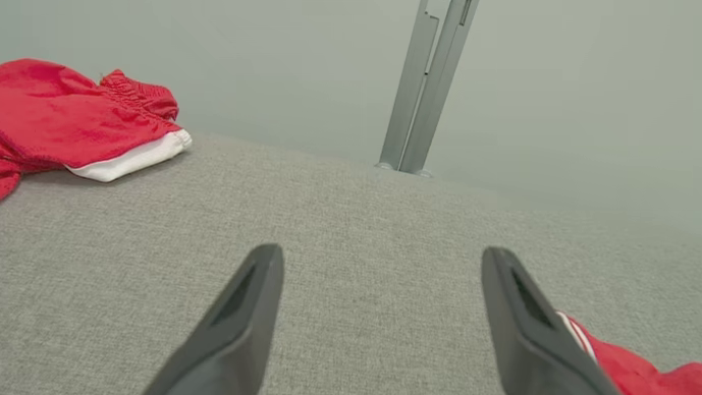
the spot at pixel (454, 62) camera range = 72.7 cm
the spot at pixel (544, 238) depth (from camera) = 40.2 cm
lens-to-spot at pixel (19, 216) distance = 29.7 cm
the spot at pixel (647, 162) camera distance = 78.8 cm
